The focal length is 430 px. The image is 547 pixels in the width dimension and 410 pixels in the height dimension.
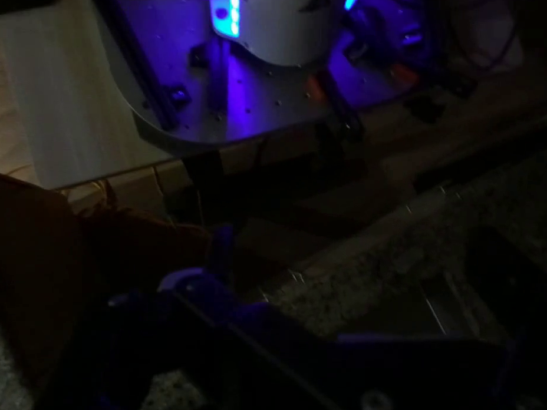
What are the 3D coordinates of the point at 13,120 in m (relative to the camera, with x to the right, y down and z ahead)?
(-1.034, -0.336, 1.719)

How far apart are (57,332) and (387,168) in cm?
124.0

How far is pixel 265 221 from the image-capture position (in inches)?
62.93

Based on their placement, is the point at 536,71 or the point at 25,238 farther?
the point at 536,71

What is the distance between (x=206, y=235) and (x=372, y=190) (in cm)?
65.2

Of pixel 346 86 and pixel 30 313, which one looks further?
pixel 30 313

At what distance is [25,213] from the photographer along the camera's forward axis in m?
1.092

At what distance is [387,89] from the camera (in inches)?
22.19

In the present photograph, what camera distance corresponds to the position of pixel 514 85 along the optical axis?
176.0cm

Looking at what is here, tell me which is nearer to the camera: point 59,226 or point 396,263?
point 396,263

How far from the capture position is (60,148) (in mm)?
533

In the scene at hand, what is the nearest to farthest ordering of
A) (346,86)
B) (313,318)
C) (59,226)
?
1. (346,86)
2. (313,318)
3. (59,226)

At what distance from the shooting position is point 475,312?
780mm

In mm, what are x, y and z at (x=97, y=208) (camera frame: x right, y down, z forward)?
(-648, 12, 1593)

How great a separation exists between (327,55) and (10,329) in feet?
2.260

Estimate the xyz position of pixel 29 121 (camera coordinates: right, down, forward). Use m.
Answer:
(-0.300, -0.103, 0.532)

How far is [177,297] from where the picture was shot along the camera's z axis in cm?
11.1

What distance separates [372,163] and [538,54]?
861 mm

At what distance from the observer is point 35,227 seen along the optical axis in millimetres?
1114

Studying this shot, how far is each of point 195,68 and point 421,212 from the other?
1.661 feet

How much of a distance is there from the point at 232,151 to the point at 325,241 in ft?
1.613

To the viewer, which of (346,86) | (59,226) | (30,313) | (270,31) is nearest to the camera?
(270,31)

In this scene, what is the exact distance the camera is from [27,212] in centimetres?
111.2
